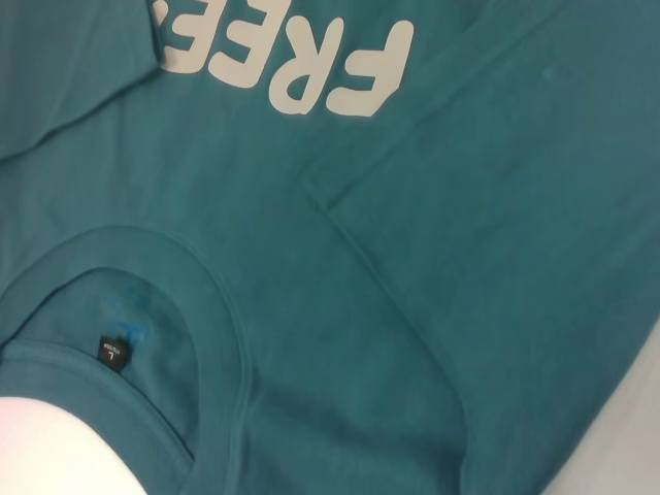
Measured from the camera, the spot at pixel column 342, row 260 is 276 millimeters away.
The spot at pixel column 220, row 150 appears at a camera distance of 322 millimeters.
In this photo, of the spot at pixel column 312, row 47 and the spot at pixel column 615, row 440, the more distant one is the spot at pixel column 312, row 47.
